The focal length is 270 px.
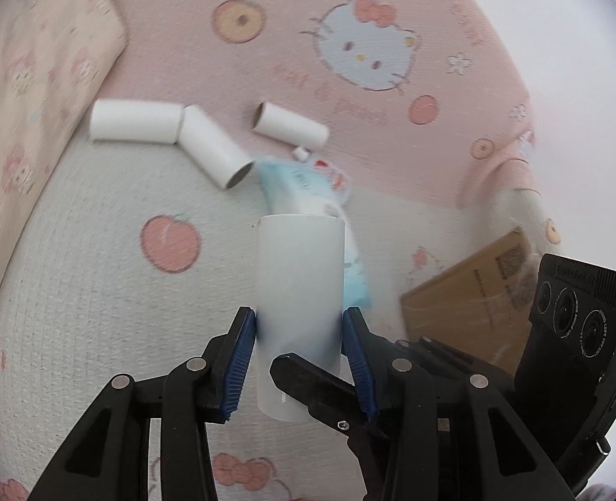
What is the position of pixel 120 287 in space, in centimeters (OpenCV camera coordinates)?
(-14.8, 3.0, 17.1)

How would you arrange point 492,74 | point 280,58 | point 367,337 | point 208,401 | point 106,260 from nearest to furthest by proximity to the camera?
point 208,401 < point 367,337 < point 106,260 < point 280,58 < point 492,74

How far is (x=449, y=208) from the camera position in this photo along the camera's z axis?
1.875 ft

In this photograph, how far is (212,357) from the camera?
0.09m

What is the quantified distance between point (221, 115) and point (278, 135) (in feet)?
0.27

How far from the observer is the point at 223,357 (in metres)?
0.09

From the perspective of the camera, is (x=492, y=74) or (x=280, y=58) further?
(x=492, y=74)

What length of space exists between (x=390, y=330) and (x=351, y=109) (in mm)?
334

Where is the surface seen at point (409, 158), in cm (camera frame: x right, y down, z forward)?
(19.9, -17.9, 47.1)

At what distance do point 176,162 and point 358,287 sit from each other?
23.3 cm

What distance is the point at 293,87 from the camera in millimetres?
322

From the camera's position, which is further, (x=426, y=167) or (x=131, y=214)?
(x=426, y=167)

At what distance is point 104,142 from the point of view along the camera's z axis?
8.02 inches

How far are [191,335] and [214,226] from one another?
107mm

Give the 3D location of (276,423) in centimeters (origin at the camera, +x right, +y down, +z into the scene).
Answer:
(-2.6, 14.6, 18.9)

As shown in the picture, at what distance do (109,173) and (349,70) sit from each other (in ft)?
1.15

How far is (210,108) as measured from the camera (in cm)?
29.7

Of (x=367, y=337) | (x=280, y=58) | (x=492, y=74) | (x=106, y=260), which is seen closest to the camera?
(x=367, y=337)

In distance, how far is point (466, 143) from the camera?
0.48 m

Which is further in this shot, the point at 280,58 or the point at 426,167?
the point at 426,167

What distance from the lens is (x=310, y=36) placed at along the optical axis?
274mm

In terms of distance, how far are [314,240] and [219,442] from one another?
174mm

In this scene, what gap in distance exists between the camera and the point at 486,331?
236mm
